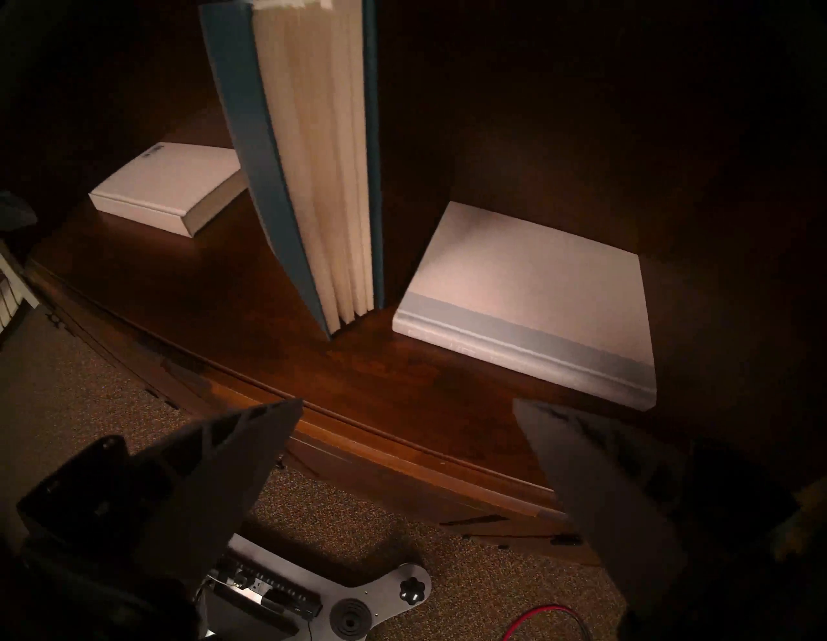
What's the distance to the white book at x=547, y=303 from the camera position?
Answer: 29.3 cm or so.
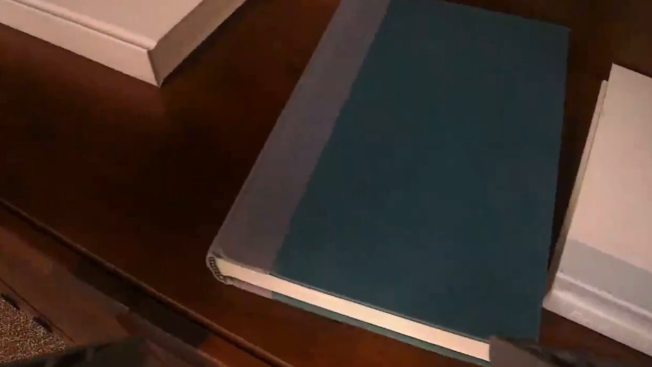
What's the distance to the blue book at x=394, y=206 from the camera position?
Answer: 26.4 cm or so.
